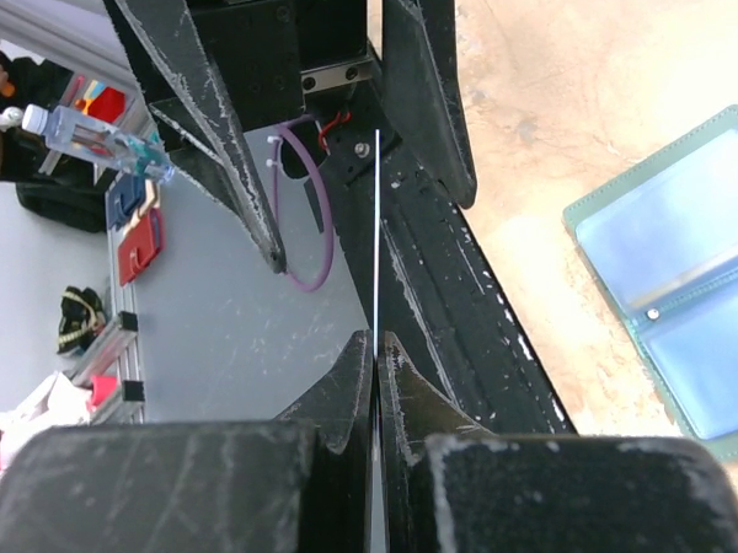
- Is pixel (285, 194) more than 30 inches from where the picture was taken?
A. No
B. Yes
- A
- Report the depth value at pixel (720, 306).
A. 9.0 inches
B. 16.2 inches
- A
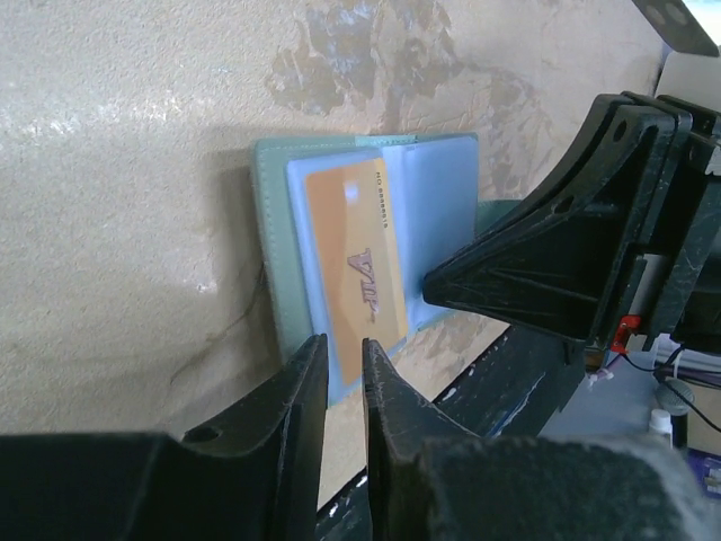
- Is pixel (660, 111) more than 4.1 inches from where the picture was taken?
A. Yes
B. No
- A
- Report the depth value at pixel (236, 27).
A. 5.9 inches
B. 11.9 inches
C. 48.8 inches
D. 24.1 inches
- A
